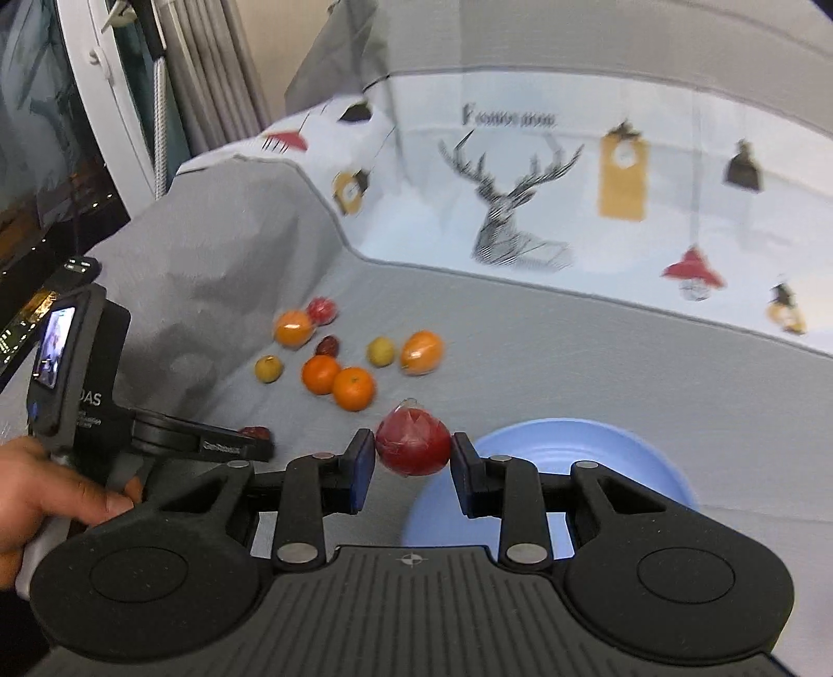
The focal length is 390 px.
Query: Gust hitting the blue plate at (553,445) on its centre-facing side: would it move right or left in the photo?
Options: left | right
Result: right
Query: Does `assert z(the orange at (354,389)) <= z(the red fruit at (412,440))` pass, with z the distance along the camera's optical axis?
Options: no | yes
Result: no
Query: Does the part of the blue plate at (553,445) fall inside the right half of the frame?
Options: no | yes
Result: yes
